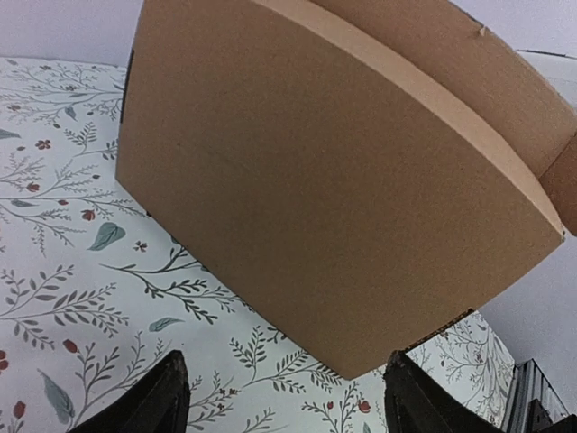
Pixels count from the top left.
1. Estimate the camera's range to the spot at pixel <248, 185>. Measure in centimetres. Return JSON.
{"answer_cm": 17.0}
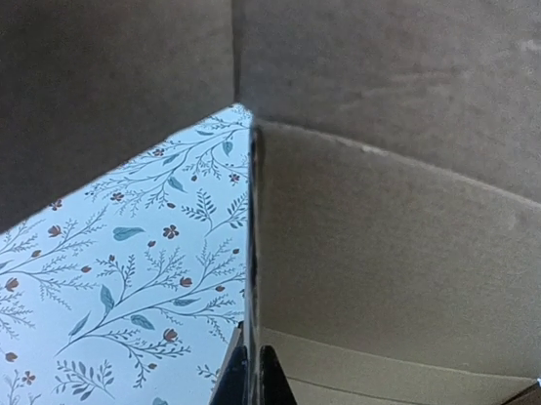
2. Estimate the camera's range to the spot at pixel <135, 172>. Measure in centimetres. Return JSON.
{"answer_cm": 37.6}
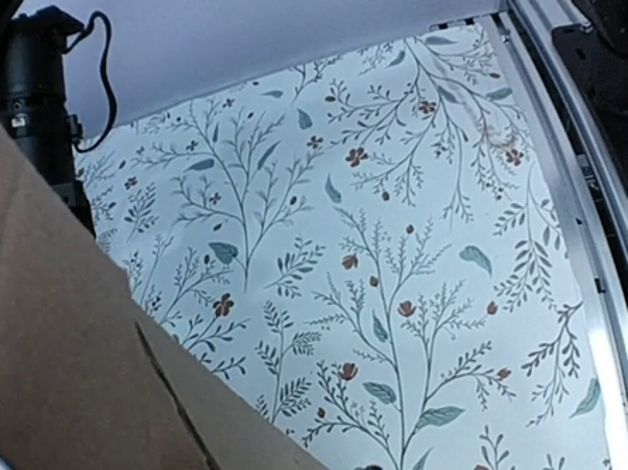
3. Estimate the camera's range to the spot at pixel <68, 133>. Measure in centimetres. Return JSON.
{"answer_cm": 25.4}
